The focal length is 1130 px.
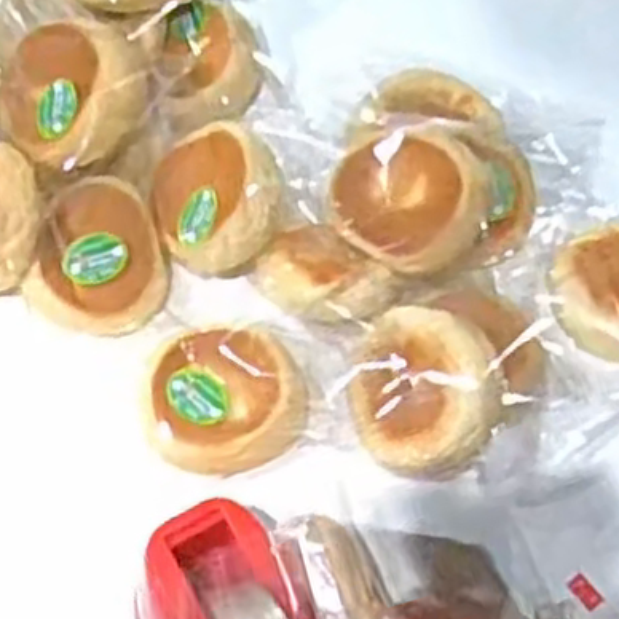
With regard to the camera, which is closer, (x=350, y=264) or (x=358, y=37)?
(x=350, y=264)

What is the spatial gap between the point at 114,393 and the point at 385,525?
17.7 cm

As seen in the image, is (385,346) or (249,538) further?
(385,346)

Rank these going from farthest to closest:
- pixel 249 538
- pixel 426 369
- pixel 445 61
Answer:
pixel 445 61
pixel 426 369
pixel 249 538

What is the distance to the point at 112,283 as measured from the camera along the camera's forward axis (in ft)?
2.24

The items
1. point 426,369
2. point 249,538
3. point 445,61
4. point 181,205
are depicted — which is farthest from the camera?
point 445,61

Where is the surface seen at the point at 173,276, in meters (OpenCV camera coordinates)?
(-0.088, -0.021, 0.721)

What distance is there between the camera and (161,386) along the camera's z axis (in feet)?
2.14

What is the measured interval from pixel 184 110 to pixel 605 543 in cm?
38.2

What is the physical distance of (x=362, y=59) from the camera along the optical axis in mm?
816

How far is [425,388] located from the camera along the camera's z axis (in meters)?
0.63

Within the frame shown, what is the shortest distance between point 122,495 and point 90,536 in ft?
0.10

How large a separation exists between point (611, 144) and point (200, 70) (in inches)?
11.45

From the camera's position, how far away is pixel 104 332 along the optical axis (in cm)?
68.7

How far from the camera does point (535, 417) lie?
2.216 feet

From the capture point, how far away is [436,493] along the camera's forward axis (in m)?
0.65

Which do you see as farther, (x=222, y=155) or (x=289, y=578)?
(x=222, y=155)

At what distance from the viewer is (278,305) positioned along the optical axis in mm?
711

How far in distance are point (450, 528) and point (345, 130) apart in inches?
10.96

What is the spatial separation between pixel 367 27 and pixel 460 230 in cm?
23.7

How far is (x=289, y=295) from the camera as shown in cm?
69.9

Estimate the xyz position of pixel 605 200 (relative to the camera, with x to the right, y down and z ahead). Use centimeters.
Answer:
(19.6, -7.2, 75.8)

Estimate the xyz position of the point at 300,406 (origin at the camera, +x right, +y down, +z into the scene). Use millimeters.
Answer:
(-5, 56, 655)
